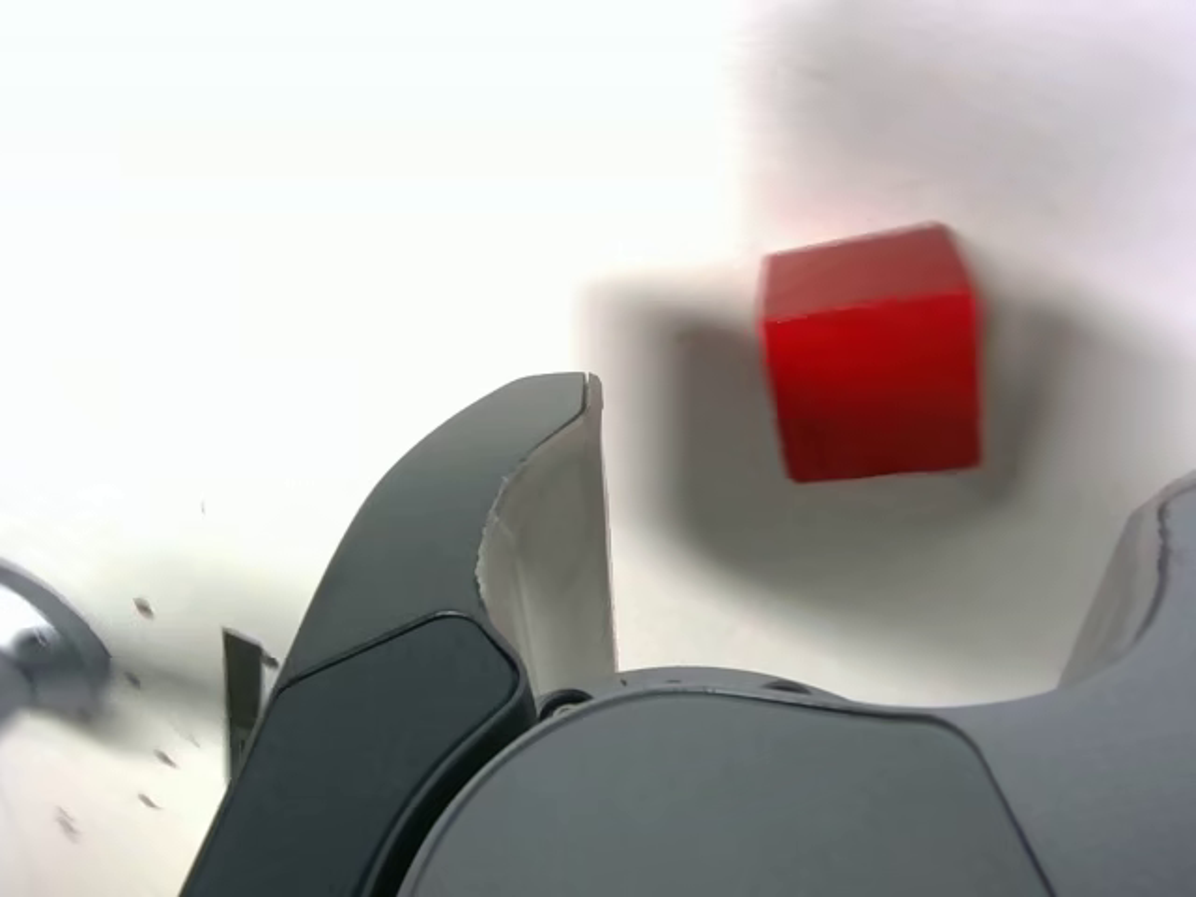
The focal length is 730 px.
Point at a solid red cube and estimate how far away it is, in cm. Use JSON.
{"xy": [869, 316], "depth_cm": 13.8}
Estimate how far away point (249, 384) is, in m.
0.242
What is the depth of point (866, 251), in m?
0.161
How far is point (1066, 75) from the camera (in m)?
0.144
